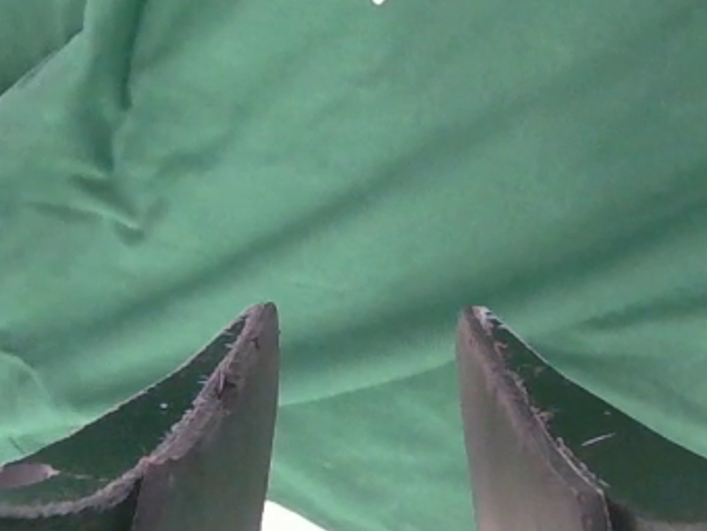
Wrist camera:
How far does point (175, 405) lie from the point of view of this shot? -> about 9.8 cm
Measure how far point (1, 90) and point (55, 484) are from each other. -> about 33.7 cm
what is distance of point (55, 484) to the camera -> about 7.2 cm
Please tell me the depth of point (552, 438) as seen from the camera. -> about 8.7 cm
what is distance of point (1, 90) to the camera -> about 36.5 cm
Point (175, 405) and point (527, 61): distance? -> about 19.7 cm
